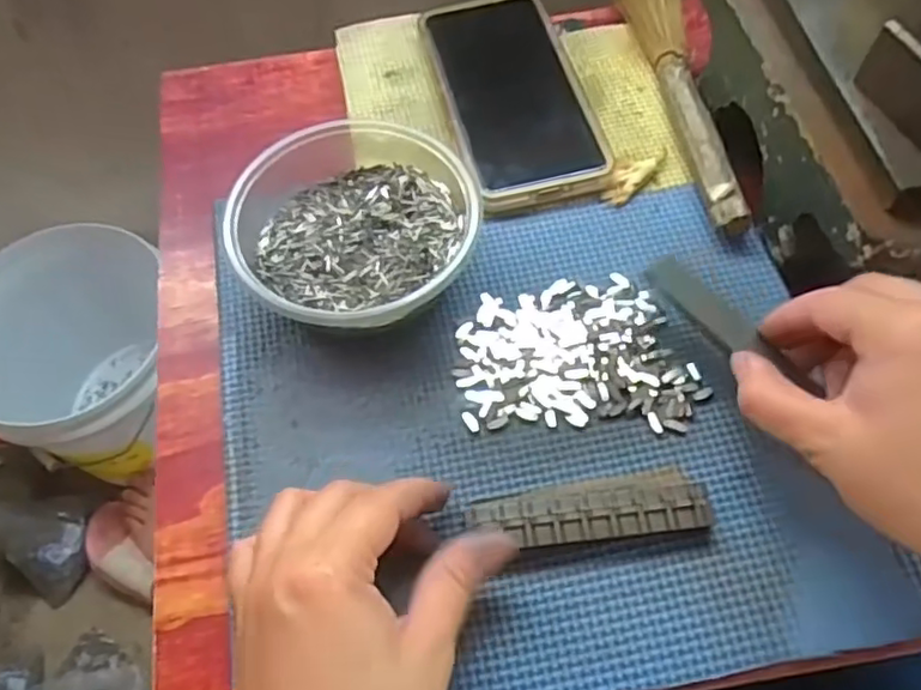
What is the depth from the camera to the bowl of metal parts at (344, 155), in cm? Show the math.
Edges: (221, 226), (481, 226)
Real size parallel to the image plane ~ 12.5 cm
Size in the image = 481 - 221 = 260 px
Focal length ~ 730 px
Distance = focal length * real size / size in the image = 730 * 12.5 / 260 = 35.1 cm
